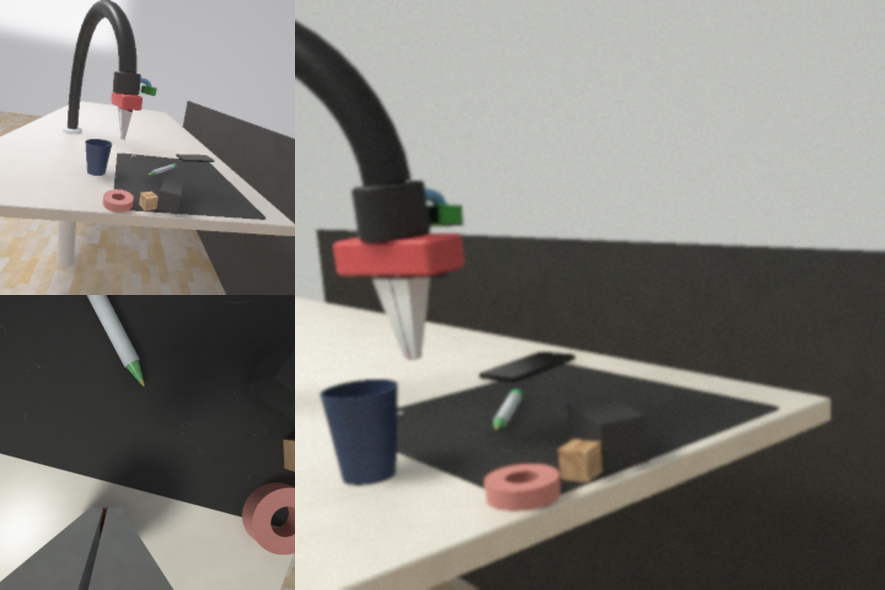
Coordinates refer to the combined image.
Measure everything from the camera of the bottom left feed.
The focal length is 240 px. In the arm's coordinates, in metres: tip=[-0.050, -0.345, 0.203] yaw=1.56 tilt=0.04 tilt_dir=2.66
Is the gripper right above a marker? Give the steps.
Marker: at (117, 334)
Where the gripper would land: (111, 471)
Offset right in the picture ≈ 0.005 m
Offset up in the picture ≈ 0.132 m
Picture right, in the arm's axes = (cos(yaw), sin(yaw)) = (cos(1.56), sin(1.56)) = (0.011, 1.000)
Picture up, in the arm's axes = (-sin(yaw), cos(yaw)) = (-1.000, 0.011)
Move = offset right × picture right + offset up × picture up = 0.005 × (0.011, 1.000) + 0.132 × (-1.000, 0.011) = (-0.132, 0.006) m
Goal = tip + move = (-0.050, -0.345) + (-0.132, 0.006) = (-0.182, -0.339) m
Length of the move = √((-0.132)² + 0.006²) = 0.132 m
Lined up (within 0.02 m)? 0.132 ≥ 0.02, so no
